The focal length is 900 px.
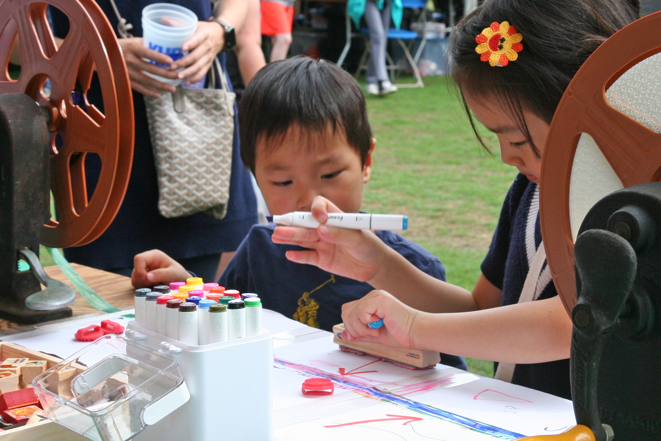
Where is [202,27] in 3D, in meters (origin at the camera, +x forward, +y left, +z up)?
(1.88, 0.27, 0.40)

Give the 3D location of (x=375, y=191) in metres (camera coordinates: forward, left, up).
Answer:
(5.31, -0.27, 0.17)

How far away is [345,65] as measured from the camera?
9.74 m

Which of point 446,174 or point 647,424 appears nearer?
point 647,424

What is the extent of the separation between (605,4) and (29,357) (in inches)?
35.4

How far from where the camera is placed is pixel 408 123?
7428 mm

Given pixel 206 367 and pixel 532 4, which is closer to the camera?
pixel 206 367

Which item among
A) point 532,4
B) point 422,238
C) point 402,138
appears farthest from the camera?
point 402,138

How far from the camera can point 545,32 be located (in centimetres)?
119

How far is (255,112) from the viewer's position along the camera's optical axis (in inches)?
70.7

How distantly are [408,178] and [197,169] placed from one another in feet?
12.8

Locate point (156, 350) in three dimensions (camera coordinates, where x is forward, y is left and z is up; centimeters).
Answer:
(89, 17, -13)

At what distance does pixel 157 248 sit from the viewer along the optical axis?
196cm

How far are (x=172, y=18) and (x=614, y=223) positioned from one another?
4.30ft

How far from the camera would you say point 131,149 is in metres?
1.41

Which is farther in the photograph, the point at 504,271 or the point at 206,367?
the point at 504,271

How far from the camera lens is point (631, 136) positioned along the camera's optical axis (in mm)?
832

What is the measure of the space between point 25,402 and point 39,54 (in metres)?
0.70

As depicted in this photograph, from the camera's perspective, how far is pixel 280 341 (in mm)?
1377

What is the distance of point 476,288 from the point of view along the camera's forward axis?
1618mm

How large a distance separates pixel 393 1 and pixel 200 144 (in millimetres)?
7601

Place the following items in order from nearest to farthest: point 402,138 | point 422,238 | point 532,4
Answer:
point 532,4
point 422,238
point 402,138

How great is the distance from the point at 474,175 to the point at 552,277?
5.02m
